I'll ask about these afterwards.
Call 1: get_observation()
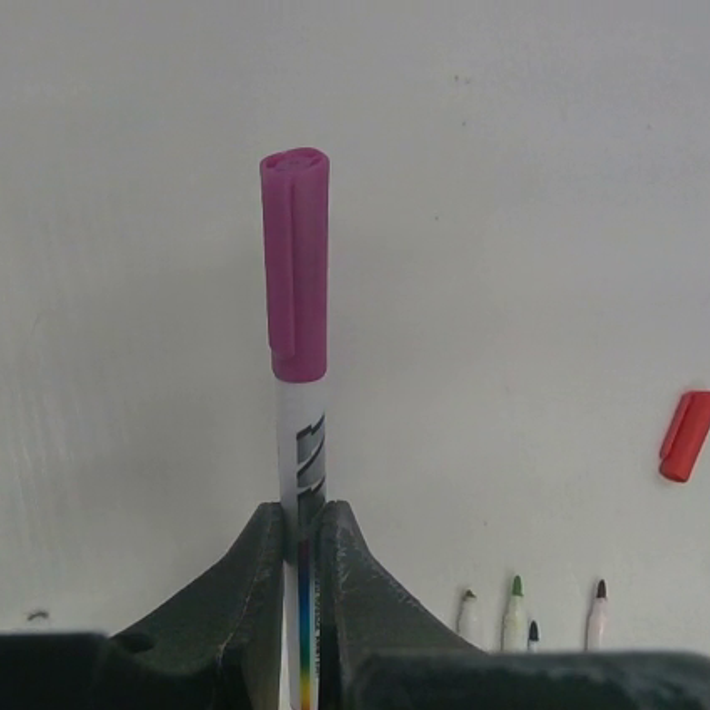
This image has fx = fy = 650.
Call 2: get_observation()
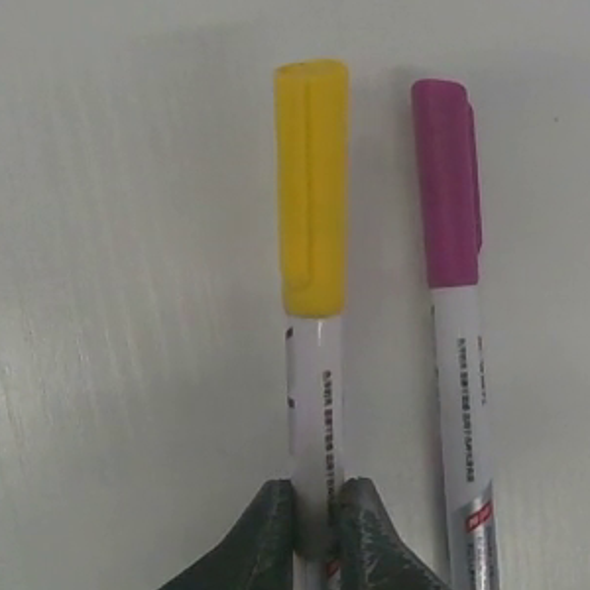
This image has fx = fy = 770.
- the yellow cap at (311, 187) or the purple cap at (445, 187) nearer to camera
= yellow cap
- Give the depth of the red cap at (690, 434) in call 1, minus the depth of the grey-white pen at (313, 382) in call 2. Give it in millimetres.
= 138
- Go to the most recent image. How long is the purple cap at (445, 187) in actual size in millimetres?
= 41
